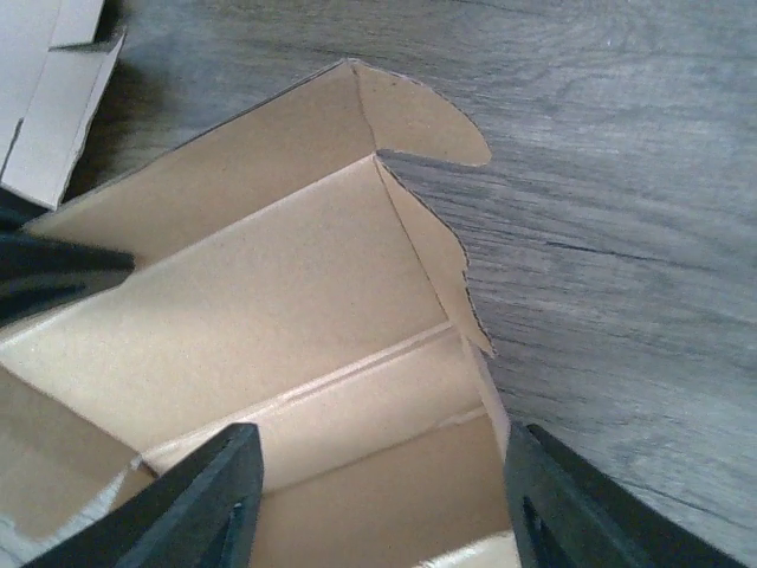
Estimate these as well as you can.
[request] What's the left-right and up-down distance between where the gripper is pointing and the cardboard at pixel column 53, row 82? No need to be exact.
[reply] 0.26 metres to the left; 0.06 metres up
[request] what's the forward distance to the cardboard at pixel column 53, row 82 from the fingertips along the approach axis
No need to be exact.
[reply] 0.32 metres
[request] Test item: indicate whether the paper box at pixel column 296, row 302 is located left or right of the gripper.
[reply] left
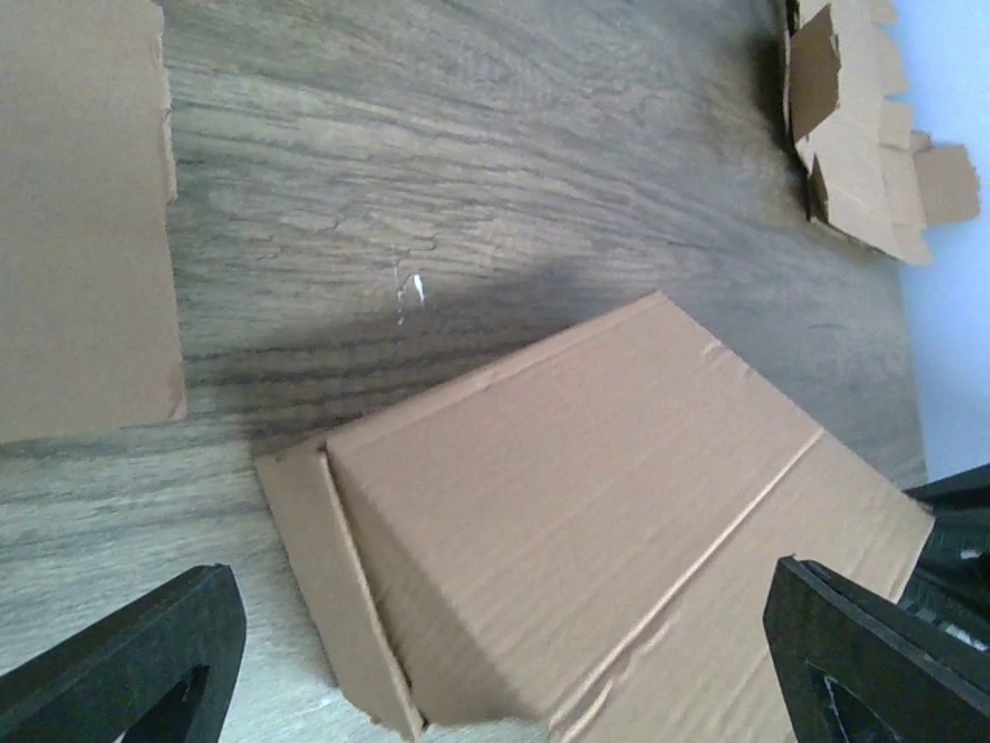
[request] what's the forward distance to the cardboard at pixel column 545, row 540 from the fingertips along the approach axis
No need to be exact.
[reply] 0.06 metres
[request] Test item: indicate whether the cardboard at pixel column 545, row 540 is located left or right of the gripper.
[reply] right
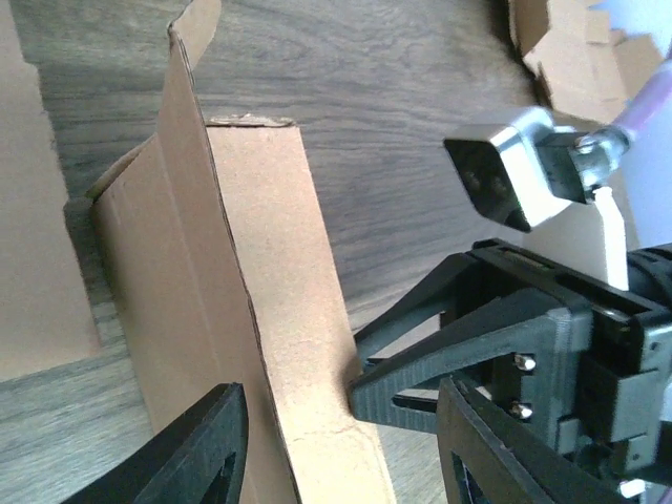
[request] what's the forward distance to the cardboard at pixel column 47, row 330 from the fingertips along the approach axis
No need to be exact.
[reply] 0.06 metres
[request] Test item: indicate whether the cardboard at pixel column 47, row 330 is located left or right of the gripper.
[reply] left
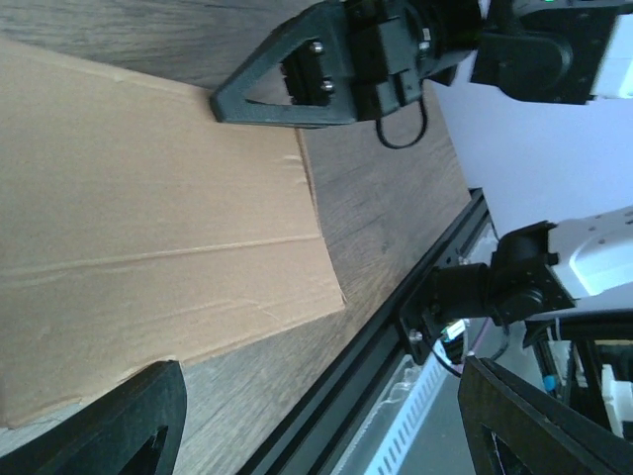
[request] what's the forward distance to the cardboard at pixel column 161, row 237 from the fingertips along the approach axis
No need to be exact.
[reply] 0.09 metres
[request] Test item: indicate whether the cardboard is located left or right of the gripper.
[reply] left
